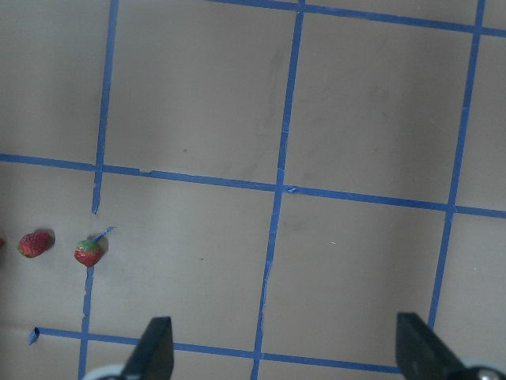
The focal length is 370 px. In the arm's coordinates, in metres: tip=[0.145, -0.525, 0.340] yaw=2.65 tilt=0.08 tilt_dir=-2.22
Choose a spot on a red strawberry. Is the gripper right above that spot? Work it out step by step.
Red strawberry: pixel (34, 243)
Where the gripper would land: (262, 228)
Gap right in the picture ≈ -0.299 m
Gap up in the picture ≈ -0.009 m
Picture right, in the arm's axes = (cos(yaw), sin(yaw)) = (cos(2.65), sin(2.65)) = (-0.882, 0.472)
Picture up, in the arm's axes = (-sin(yaw), cos(yaw)) = (-0.472, -0.882)
Move = gap right × picture right + gap up × picture up = -0.299 × (-0.882, 0.472) + (-0.009) × (-0.472, -0.882) = (0.268, -0.133) m
Goal = tip + move = (0.145, -0.525) + (0.268, -0.133) = (0.413, -0.658) m
Length of the move = √(0.268² + (-0.133)²) = 0.299 m
Lined up (within 0.02 m)? 0.299 ≥ 0.02, so no
